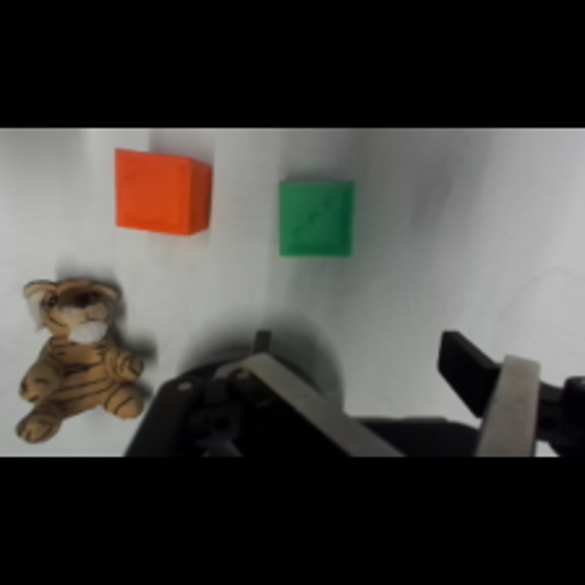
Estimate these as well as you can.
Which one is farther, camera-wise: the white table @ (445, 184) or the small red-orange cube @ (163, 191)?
the white table

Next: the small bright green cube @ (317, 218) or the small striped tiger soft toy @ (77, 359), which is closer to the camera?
the small bright green cube

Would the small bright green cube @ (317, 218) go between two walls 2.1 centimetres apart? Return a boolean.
false

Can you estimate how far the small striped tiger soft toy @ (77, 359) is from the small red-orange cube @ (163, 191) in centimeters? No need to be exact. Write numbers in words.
sixteen centimetres

